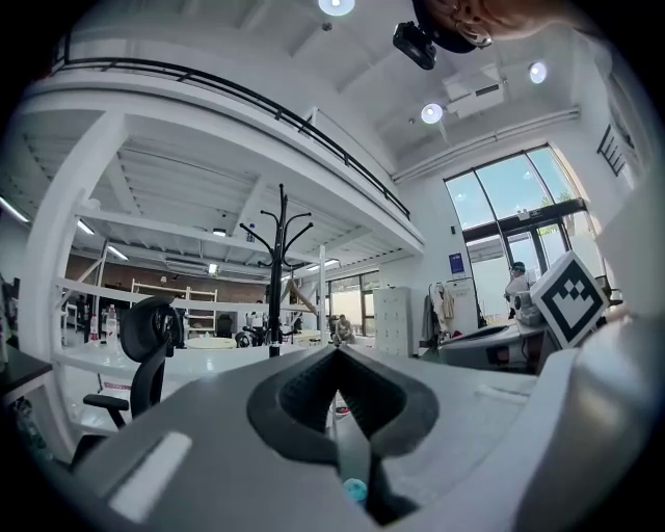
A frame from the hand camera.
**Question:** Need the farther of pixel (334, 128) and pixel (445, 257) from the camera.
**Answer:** That would be pixel (445, 257).

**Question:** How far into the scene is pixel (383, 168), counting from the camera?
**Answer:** I'd estimate 12 ft.

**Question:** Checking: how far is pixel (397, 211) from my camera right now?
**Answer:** It's about 8 ft away.

